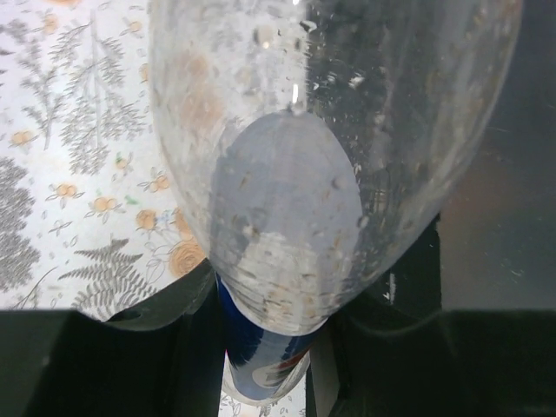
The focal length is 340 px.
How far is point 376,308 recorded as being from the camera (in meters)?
0.08

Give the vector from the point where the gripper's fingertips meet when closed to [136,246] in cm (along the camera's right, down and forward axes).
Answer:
(-12.6, 1.5, 17.2)

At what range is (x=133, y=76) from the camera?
1.057 ft

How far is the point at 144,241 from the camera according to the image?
322mm

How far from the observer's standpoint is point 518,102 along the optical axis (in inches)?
14.65

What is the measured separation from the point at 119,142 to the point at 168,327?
29.8cm

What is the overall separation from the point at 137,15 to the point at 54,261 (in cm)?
24.6

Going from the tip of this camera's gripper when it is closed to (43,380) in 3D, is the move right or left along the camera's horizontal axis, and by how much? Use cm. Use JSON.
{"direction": "left", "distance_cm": 2.1}

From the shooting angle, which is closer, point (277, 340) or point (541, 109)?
point (277, 340)

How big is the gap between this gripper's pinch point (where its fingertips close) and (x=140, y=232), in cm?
21.1

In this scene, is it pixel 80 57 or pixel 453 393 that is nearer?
pixel 453 393

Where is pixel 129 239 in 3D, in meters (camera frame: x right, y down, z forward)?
(-0.134, 0.026, 0.320)

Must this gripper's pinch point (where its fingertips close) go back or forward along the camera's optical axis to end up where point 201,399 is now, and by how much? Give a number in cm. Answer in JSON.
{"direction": "back", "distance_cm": 6.2}

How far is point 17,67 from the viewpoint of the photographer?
0.31 meters

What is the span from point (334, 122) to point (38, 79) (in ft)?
1.20

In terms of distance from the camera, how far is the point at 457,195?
1.186 feet

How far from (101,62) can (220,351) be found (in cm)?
31.1

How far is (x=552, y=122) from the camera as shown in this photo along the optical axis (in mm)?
377

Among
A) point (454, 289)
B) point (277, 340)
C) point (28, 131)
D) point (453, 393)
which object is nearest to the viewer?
point (453, 393)

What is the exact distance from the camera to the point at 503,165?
14.53 inches

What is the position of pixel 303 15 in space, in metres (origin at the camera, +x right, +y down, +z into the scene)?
(0.004, -0.023, 0.040)

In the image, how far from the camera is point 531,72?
37.5 centimetres

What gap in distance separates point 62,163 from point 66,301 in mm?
128

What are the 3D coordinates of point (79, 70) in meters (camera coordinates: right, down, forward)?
(-0.180, -0.132, 0.316)

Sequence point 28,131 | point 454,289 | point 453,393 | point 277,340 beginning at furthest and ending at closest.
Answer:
point 454,289 > point 28,131 > point 277,340 > point 453,393

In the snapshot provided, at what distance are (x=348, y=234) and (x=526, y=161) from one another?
0.42 m

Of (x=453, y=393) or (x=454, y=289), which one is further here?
(x=454, y=289)
